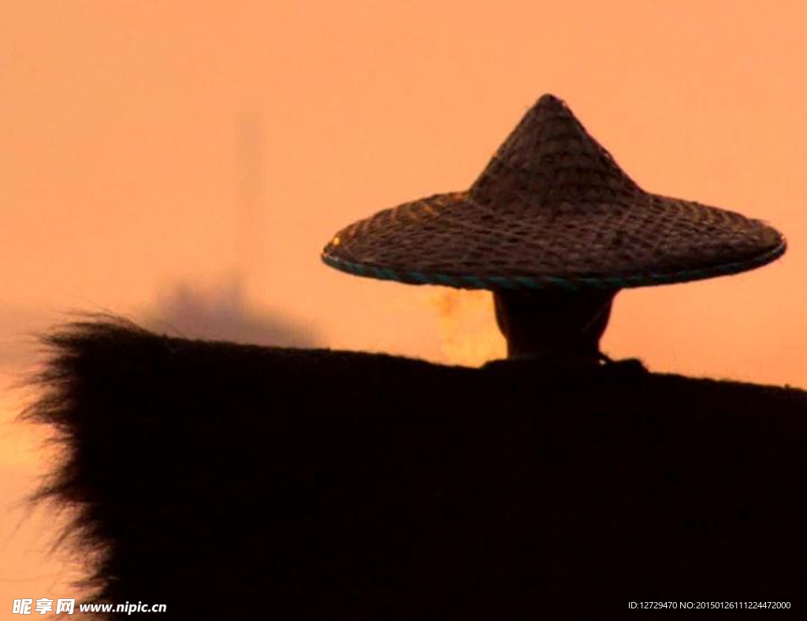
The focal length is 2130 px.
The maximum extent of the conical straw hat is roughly 0.6 m.
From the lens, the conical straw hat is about 2.6 m away.
